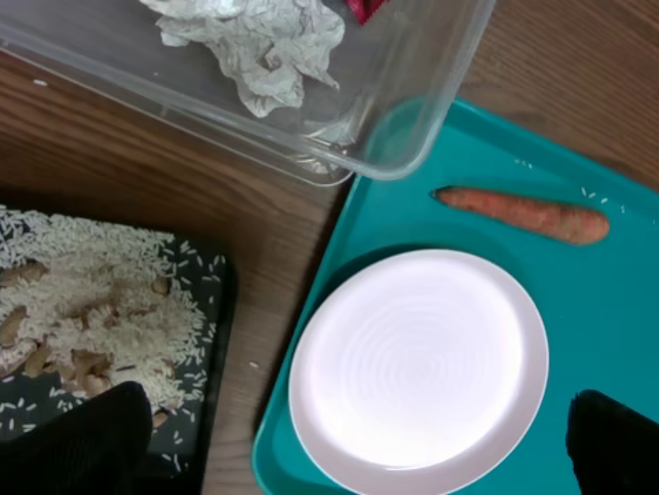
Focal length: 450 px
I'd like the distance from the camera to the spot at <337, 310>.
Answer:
Approx. 0.29 meters.
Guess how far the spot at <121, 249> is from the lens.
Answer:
Approx. 0.28 meters.
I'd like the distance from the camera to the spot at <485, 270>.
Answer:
Approx. 0.29 meters.
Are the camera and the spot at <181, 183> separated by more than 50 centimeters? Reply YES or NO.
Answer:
NO.
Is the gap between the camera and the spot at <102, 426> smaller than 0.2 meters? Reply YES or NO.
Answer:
YES.
